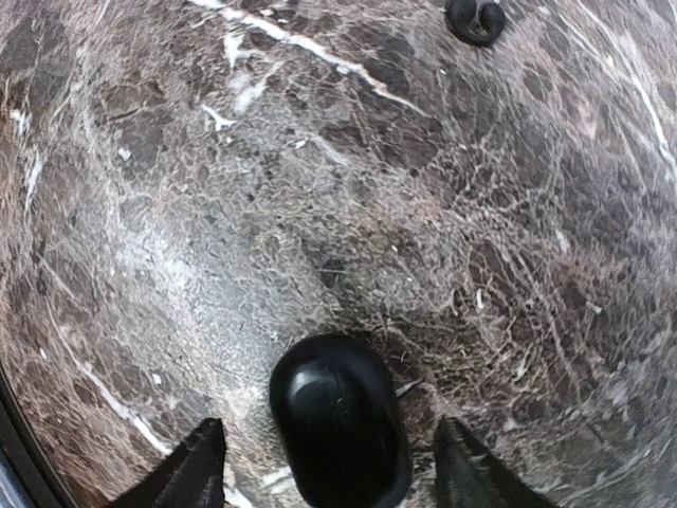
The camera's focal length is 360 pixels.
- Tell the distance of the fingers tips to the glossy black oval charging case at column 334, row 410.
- Around 0.9 centimetres to the glossy black oval charging case at column 334, row 410.
